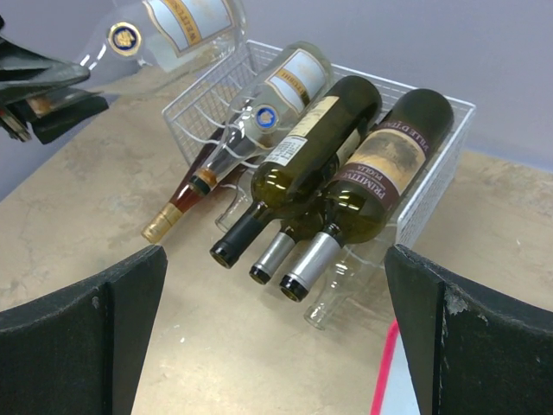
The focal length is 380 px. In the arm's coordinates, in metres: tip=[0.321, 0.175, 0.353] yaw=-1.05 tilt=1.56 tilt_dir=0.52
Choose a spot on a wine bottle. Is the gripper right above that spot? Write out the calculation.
Wine bottle: pixel (362, 194)
Spot straight below the gripper: (324, 413)
Gap right in the image ≈ 0.060 m
Gap up in the image ≈ 0.164 m
Image right, in the arm's axes = (cos(yaw), sin(yaw)) = (cos(-1.05), sin(-1.05)) = (0.498, -0.867)
Image up, in the arm's axes = (-sin(yaw), cos(yaw)) = (0.867, 0.498)
Move = gap right * image right + gap up * image up = 0.060 * (0.498, -0.867) + 0.164 * (0.867, 0.498) = (0.172, 0.030) m
Goal = tip + move = (0.321, 0.175) + (0.172, 0.030) = (0.493, 0.205) m
Distance to move = sqrt(0.172^2 + 0.030^2) = 0.175 m
Lined up (within 0.02 m)? 0.175 >= 0.02, so no
